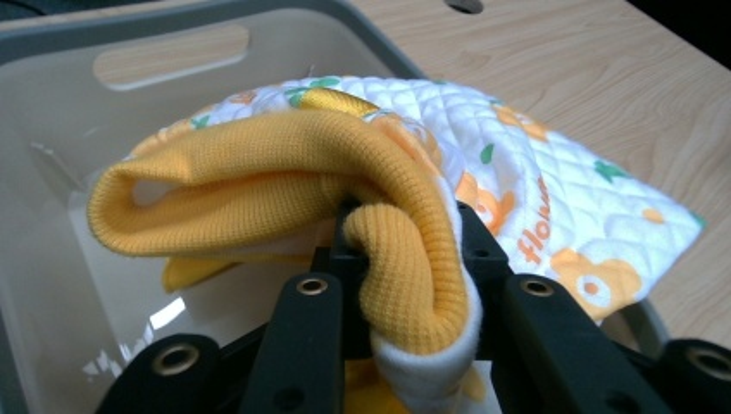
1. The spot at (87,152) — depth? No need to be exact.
Somewhere near 21 cm.
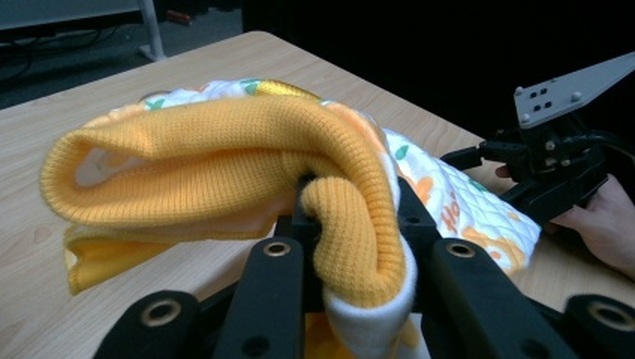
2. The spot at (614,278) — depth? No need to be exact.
Somewhere near 31 cm.
